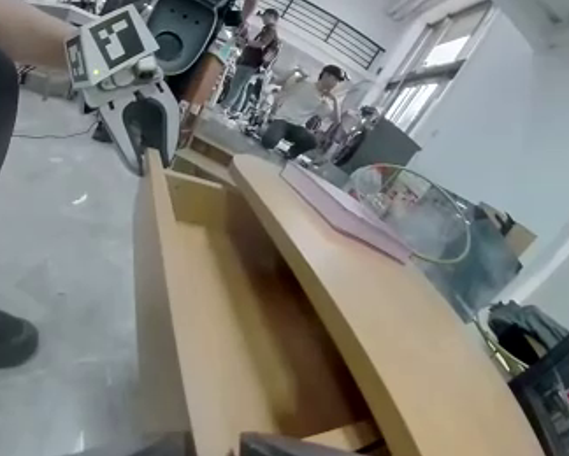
### Is the camera more than 10 cm away from the spot at x=155, y=81? Write 1 for yes and 0 for no.
1

### The spot at x=399, y=135 or the board at x=178, y=314, farther from camera?
The more distant is the spot at x=399, y=135.

### what depth is the spot at x=129, y=300 at
Roughly is fine.
About 59 cm.

### Compare the depth of the spot at x=65, y=113 and the spot at x=417, y=104; which is closer to the camera?
I'd say the spot at x=65, y=113.

### What's the distance between the spot at x=399, y=135 and the board at x=178, y=314? Roughly is fine.
Roughly 286 cm.

### Check whether the distance from the camera to the spot at x=341, y=242 exceeds 70 cm. Write 1 for yes and 0 for no.
0

### Need depth of the spot at x=432, y=399 from the camera. Roughly is fine.
The depth is 15 cm.

